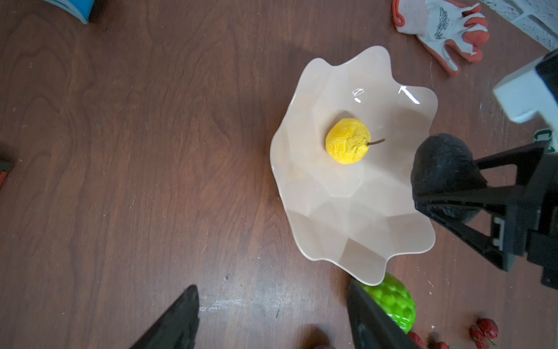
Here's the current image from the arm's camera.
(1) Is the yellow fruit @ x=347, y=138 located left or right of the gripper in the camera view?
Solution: right
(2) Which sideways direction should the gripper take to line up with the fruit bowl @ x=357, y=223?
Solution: right
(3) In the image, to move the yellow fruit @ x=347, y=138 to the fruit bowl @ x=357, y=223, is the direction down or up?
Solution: down
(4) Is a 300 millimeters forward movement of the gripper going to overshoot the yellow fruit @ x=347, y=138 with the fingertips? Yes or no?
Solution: yes
